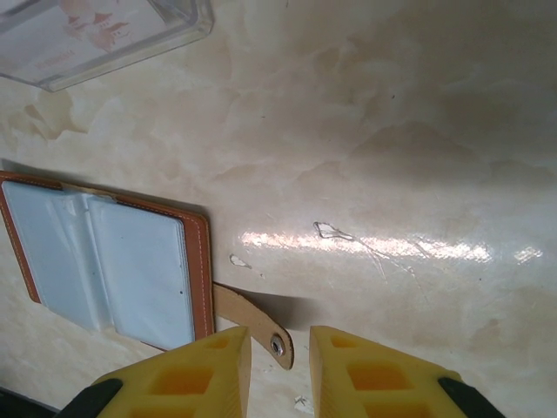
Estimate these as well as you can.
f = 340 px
For the spot at (98, 252) and the spot at (455, 266), how much farther from the camera is the first? A rough figure will do. Tell me briefly.
Answer:
64 mm more distance.
Can you tell how much farther the camera is from the spot at (197, 292) than from the spot at (318, 333)? A rough figure will do. Tell me briefly.
Answer:
103 mm, approximately.
Is the spot at (451, 317) or the spot at (535, 188) the nearer one? Tell me briefly.
Answer:
The spot at (535, 188) is in front.
Say the depth of the spot at (533, 347). A rough figure will do. Tell me briefly.
Answer:
I'd say 132 mm.
Compute the norm of the vector from the spot at (533, 347) to the spot at (98, 252). A rough figure will do. Tell me briefly.
Answer:
Best guess: 215 mm.
